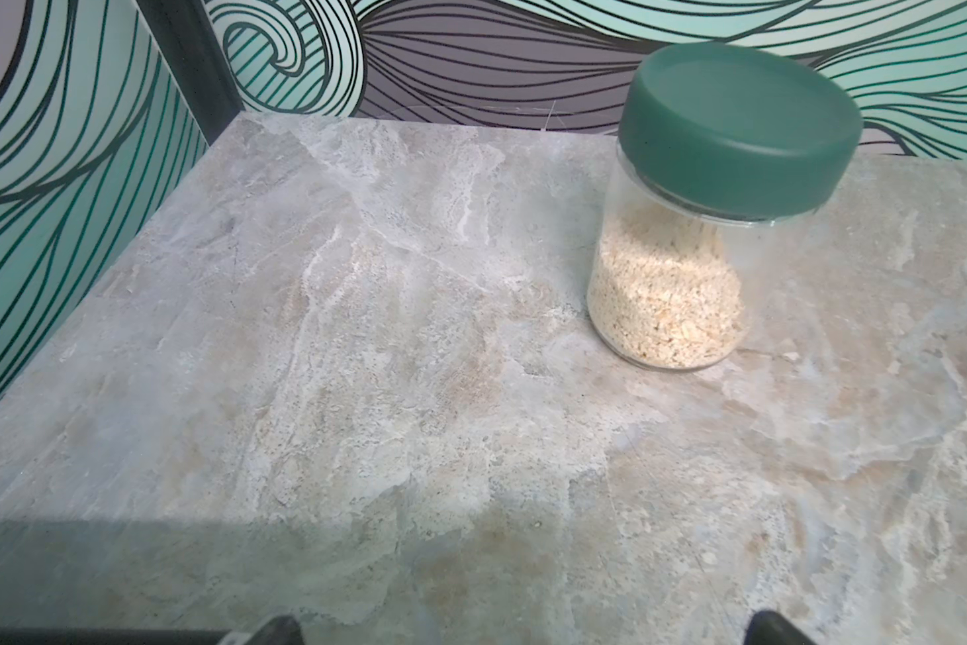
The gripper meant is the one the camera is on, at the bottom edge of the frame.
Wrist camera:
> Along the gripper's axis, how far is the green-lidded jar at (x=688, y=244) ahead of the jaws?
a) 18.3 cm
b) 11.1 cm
b
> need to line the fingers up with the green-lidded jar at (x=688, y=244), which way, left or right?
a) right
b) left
a
